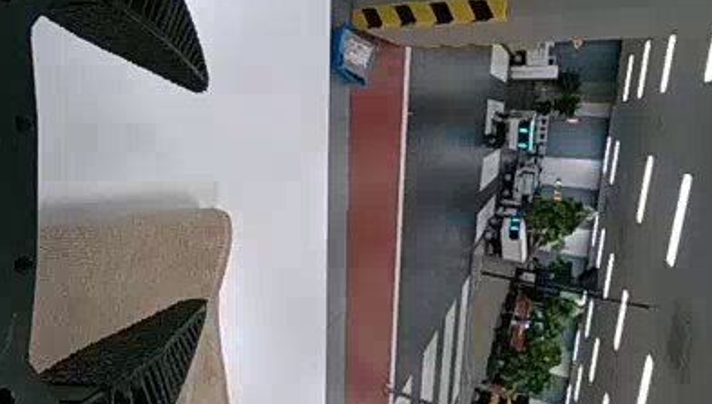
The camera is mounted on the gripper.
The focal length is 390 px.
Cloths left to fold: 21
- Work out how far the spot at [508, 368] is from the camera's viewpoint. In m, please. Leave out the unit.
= 9.40
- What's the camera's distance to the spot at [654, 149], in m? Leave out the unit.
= 6.67
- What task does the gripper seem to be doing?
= It seems to be handling or about to pick up a beige cloth on a white surface.
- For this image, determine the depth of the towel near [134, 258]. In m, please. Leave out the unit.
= 0.30
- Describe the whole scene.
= The photo appears turned on its side, with dark ribbed gripper fingers near a beige cloth on a white surface. Beyond that is a large indoor space with a red strip and white markings on a grey floor, green plants, and white machines with glowing blue panels. Rows of bright strip lights run along the ceiling.
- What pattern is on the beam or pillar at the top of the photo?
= It has black and yellow diagonal hazard stripes.
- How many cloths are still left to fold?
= 21 cloths
